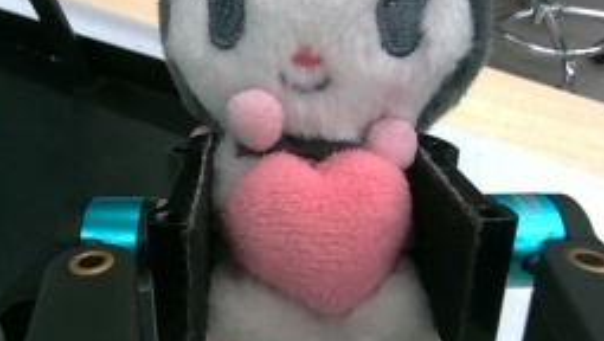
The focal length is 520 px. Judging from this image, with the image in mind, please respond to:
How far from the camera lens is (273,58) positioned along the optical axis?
8.5 centimetres

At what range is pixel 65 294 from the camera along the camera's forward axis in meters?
0.060

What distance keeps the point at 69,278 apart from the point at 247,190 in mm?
32

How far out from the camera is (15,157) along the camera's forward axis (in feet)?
0.853

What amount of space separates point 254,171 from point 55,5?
19.7 cm

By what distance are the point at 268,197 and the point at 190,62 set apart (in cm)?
2.8

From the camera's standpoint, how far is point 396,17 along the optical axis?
8.2cm

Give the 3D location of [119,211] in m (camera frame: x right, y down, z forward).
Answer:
(-0.029, 0.007, 0.079)

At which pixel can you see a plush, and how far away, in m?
[320, 110], 0.088 m

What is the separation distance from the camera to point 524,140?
308 mm

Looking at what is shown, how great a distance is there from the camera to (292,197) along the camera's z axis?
0.083m

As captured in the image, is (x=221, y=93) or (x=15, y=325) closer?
(x=15, y=325)

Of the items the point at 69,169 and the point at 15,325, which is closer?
the point at 15,325

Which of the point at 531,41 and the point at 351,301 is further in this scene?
the point at 531,41

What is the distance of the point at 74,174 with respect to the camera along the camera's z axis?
10.11 inches

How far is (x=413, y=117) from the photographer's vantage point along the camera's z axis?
9.3cm

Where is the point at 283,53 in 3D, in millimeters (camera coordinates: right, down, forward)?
(-3, -19, 84)
